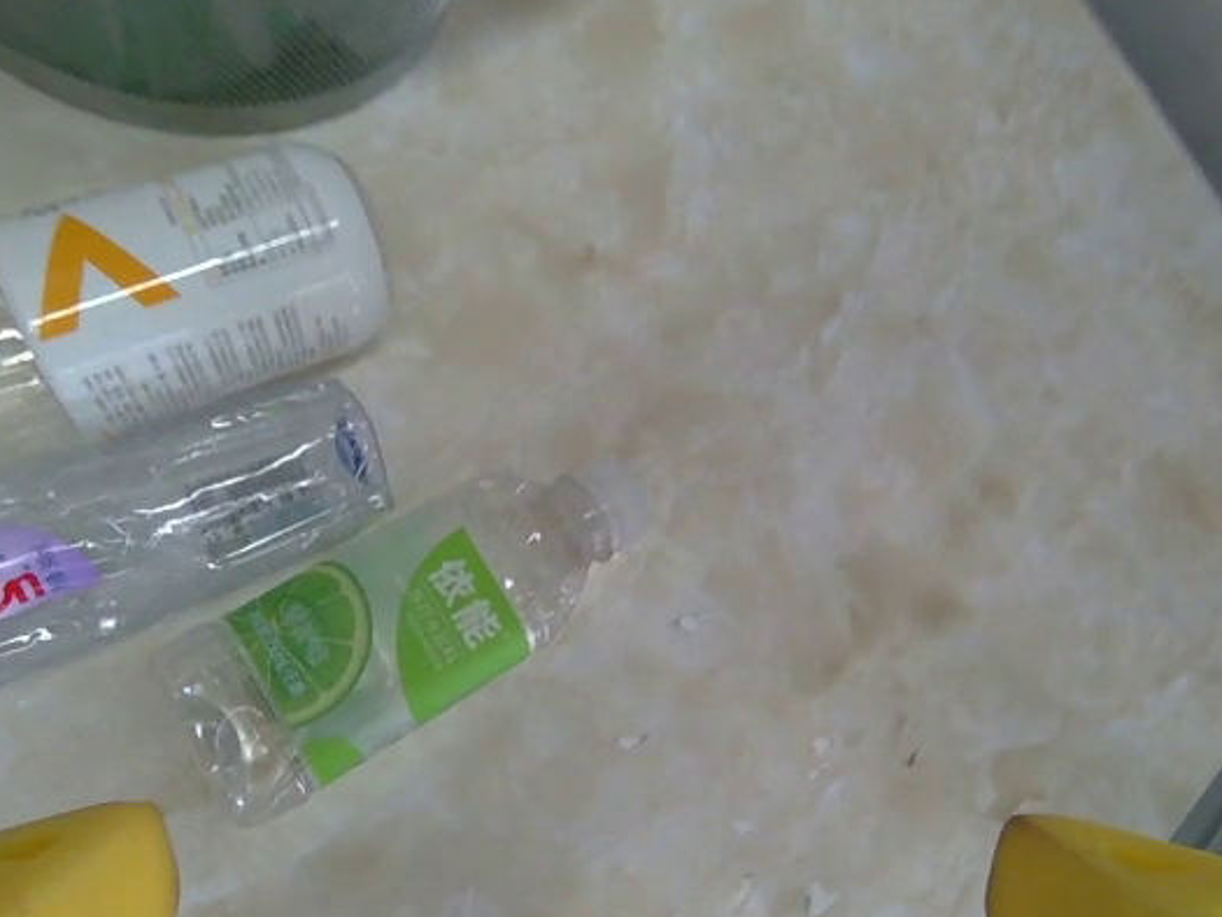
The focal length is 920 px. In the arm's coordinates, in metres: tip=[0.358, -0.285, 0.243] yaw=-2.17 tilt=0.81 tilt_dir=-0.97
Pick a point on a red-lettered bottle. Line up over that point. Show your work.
Red-lettered bottle: pixel (103, 559)
Spot straight below the gripper: (330, 809)
Offset right in the picture ≈ -0.071 m
Offset up in the picture ≈ 0.064 m
Picture right, in the arm's axes = (cos(yaw), sin(yaw)) = (cos(-2.17), sin(-2.17)) = (-0.564, -0.826)
Picture up, in the arm's axes = (-sin(yaw), cos(yaw)) = (0.826, -0.564)
Move = offset right × picture right + offset up × picture up = -0.071 × (-0.564, -0.826) + 0.064 × (0.826, -0.564) = (0.093, 0.023) m
Goal = tip + move = (0.358, -0.285) + (0.093, 0.023) = (0.451, -0.262) m
Length of the move = √(0.093² + 0.023²) = 0.096 m
Lined up to begin with (within 0.02 m)? 0.096 ≥ 0.02, so no
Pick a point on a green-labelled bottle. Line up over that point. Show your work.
Green-labelled bottle: pixel (394, 655)
Spot straight below the gripper: (330, 809)
Offset right in the picture ≈ 0.007 m
Offset up in the picture ≈ 0.043 m
Picture right, in the arm's axes = (cos(yaw), sin(yaw)) = (cos(-2.17), sin(-2.17)) = (-0.564, -0.826)
Picture up, in the arm's axes = (-sin(yaw), cos(yaw)) = (0.826, -0.564)
Move = offset right × picture right + offset up × picture up = 0.007 × (-0.564, -0.826) + 0.043 × (0.826, -0.564) = (0.032, -0.030) m
Goal = tip + move = (0.358, -0.285) + (0.032, -0.030) = (0.390, -0.315) m
Length of the move = √(0.032² + (-0.030)²) = 0.044 m
Lined up to begin with (within 0.02 m)? 0.044 ≥ 0.02, so no
